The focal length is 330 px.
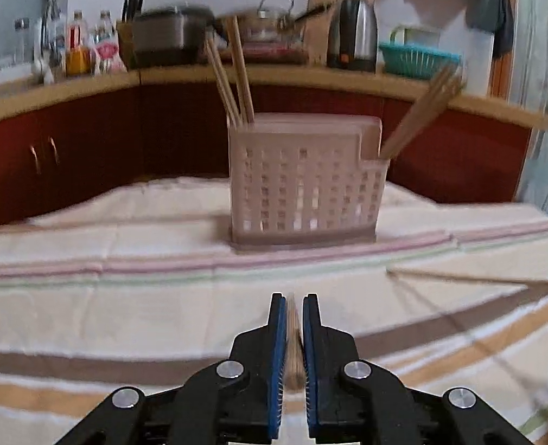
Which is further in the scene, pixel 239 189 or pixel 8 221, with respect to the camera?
pixel 8 221

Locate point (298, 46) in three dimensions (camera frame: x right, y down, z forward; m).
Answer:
(0.076, -0.594, 1.022)

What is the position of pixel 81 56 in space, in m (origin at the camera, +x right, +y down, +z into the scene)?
(-0.738, -0.620, 0.999)

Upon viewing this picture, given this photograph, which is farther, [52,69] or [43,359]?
[52,69]

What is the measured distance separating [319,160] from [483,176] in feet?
1.90

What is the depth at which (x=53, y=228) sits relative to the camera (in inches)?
16.72

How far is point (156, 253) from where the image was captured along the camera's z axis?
380 mm

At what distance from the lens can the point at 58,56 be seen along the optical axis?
963mm

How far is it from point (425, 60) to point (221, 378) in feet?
3.48

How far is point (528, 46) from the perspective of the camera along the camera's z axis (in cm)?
101.0

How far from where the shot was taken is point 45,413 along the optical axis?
0.18 m

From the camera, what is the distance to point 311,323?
0.338 ft

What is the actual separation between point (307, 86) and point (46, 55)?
3.298 ft

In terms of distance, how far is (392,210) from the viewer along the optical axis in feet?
1.61

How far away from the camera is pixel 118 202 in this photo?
531mm

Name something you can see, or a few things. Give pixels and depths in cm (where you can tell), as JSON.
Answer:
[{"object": "wooden chopstick", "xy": [293, 344]}, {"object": "striped tablecloth", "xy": [78, 307], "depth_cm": 28.8}, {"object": "pink slotted utensil holder", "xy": [306, 193], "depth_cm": 36.4}]

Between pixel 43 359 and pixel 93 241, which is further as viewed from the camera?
pixel 93 241

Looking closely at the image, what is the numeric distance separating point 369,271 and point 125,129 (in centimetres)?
85.1
